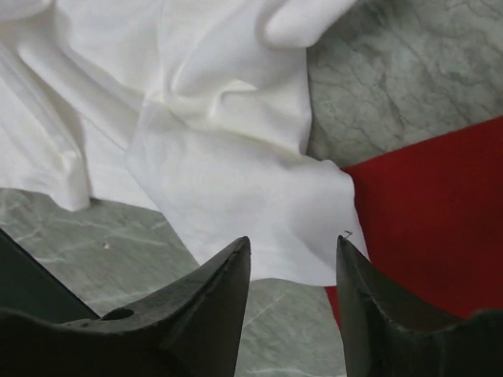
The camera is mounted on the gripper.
Q: How far should I advance the hand so its fingertips are level with the cloth at (151, 90) in centimeters? Return JSON.
A: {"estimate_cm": 10.2}
Q: Figure out whether the cloth at (151, 90) lies left or right of the hand. Return JSON.
A: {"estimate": "left"}
